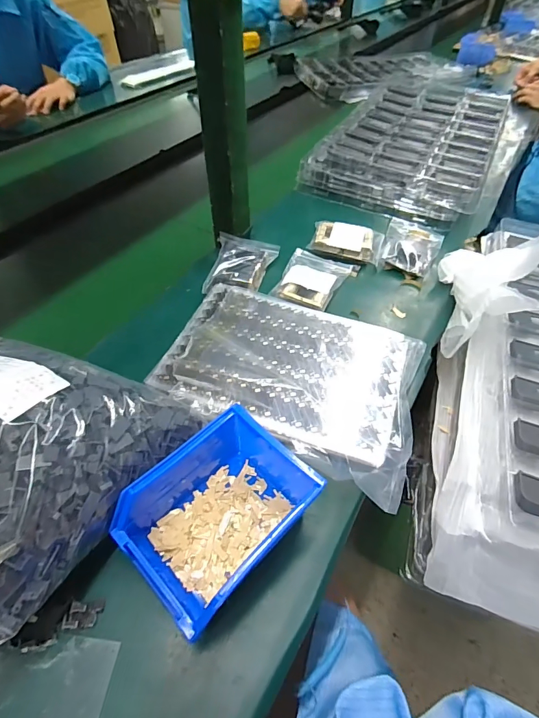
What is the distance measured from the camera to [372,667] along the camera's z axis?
451mm

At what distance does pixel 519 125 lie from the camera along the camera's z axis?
125.1 cm

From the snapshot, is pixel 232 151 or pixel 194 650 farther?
pixel 232 151

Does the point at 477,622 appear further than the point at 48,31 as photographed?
No

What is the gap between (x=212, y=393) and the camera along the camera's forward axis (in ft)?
1.347

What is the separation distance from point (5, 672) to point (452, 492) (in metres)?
0.400

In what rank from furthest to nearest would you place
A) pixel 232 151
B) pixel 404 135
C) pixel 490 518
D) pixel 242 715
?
pixel 404 135
pixel 232 151
pixel 490 518
pixel 242 715

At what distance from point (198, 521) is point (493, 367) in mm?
362

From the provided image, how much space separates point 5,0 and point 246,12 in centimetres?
101.3

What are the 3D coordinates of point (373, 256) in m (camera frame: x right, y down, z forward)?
(0.161, -0.157, 0.603)

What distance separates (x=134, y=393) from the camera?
348 mm

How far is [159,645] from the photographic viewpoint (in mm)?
291

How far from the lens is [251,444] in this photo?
0.372 m

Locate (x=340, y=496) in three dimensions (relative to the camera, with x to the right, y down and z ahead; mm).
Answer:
(66, 127, 363)

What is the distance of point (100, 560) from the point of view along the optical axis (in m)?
0.315

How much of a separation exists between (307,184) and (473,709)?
747 mm

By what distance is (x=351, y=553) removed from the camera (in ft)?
3.179

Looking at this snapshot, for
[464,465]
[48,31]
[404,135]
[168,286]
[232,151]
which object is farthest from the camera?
[48,31]

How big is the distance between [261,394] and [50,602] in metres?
0.246

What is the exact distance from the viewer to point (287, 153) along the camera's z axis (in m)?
0.910

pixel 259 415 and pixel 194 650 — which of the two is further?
pixel 259 415

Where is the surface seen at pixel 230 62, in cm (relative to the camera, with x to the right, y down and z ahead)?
(-4.3, -32.5, 43.0)
